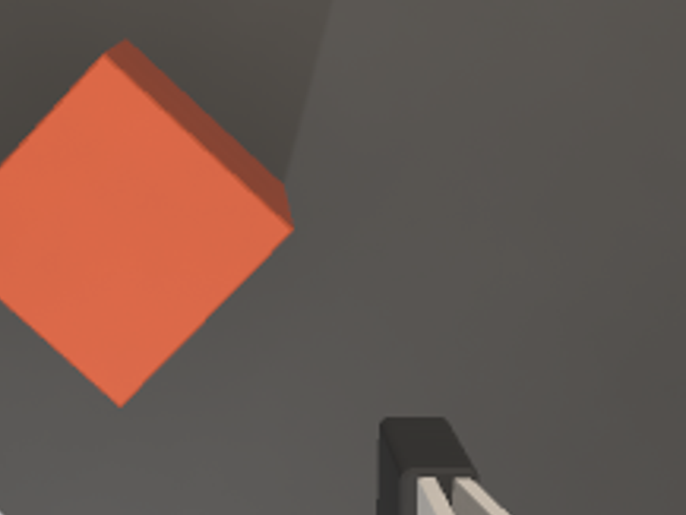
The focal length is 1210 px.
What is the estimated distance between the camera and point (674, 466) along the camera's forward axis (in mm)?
385

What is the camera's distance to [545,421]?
378 millimetres

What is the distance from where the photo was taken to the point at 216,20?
1.120 feet

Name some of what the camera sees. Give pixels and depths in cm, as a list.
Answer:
- cube [121, 222]: 28.9 cm

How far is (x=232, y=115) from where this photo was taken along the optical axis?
348 mm

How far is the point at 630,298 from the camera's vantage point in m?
0.371

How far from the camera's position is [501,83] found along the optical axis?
35.3 cm
